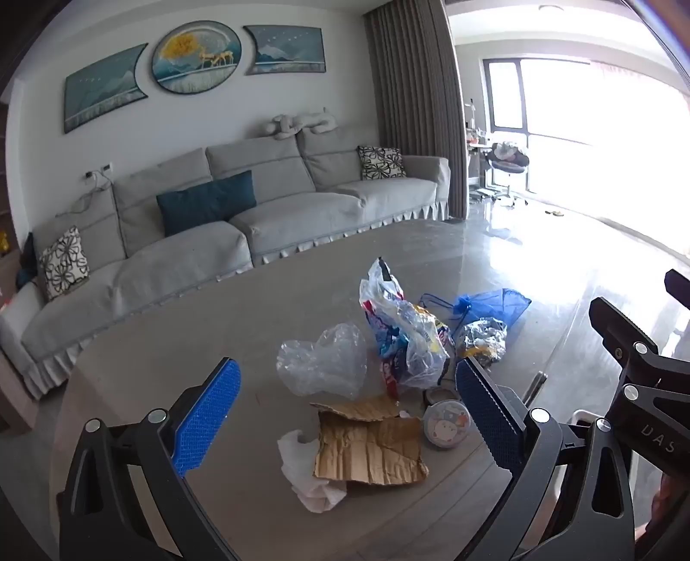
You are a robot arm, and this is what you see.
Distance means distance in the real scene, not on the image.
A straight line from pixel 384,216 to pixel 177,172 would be 143.0 centimeters long.
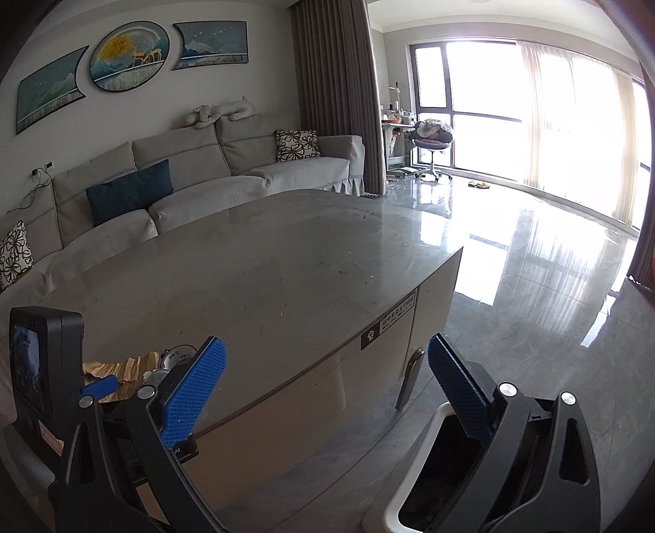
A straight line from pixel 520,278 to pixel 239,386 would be 124.0 centimeters long.
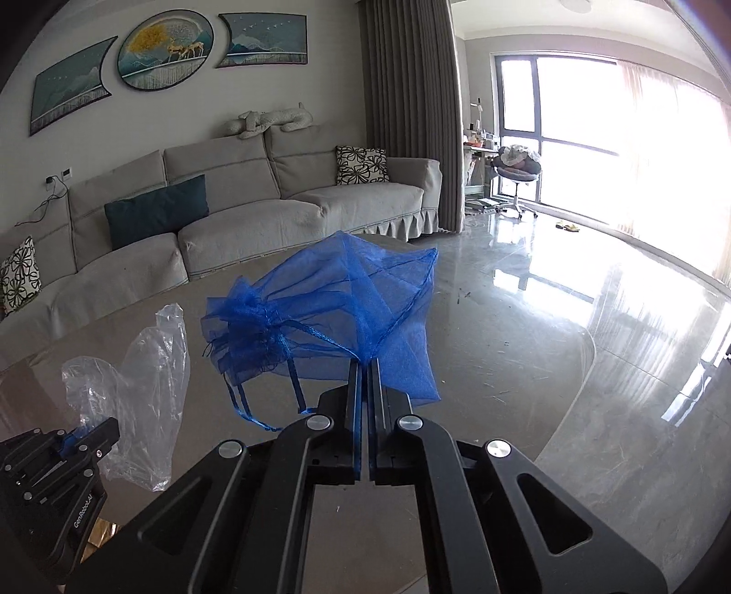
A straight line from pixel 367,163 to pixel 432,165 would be 46.2 centimeters long.
